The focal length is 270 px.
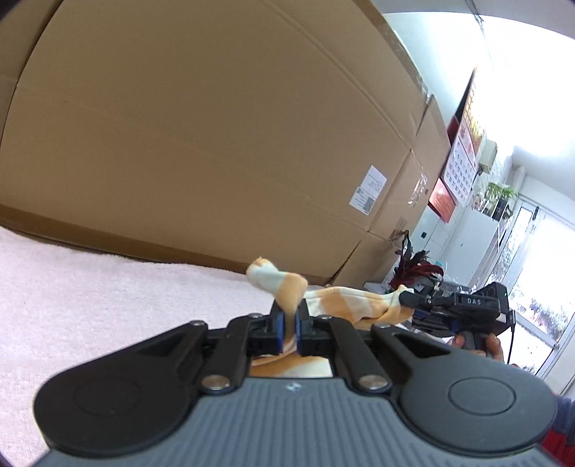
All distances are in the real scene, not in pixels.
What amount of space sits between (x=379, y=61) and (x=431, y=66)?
0.304m

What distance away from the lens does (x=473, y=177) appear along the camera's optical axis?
99.9cm

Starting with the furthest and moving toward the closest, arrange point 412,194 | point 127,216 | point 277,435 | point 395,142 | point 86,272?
point 412,194 > point 395,142 > point 127,216 > point 86,272 > point 277,435

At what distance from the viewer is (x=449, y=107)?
2.306 feet

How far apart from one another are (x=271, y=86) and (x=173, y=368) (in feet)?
1.128

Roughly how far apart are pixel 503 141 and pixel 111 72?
1.934 m

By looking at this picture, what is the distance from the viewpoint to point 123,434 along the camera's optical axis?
1.51 inches

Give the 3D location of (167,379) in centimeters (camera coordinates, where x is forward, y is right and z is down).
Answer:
(6.1, -3.6, 3.9)

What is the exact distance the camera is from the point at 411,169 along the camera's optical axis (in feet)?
2.017

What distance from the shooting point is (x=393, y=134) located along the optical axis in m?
0.503

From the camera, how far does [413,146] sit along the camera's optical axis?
1.879 ft

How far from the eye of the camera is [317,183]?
17.72 inches

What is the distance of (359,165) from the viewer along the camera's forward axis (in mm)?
486

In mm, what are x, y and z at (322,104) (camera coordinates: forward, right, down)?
(370, 40, -205)

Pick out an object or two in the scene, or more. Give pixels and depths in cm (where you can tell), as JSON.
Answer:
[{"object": "big cardboard box", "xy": [215, 143], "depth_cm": 31.5}, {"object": "orange-and-white garment", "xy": [344, 301]}]

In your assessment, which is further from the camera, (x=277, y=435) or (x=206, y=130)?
(x=206, y=130)

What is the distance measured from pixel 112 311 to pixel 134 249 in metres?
0.131

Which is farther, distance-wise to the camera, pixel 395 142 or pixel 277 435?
pixel 395 142
